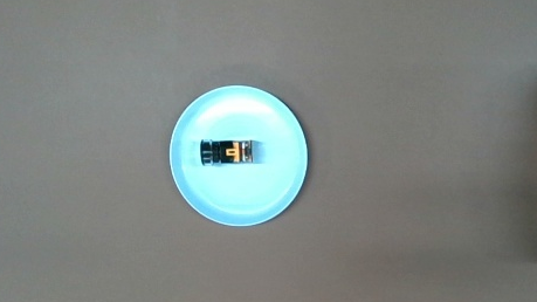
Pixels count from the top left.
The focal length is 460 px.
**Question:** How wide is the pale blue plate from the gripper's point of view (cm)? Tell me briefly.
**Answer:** About 18.5 centimeters across.

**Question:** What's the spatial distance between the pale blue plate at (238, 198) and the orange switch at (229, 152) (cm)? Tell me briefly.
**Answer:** That's roughly 7.0 centimeters.

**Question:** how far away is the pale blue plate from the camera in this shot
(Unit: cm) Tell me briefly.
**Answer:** Estimated at 62.3 centimeters.

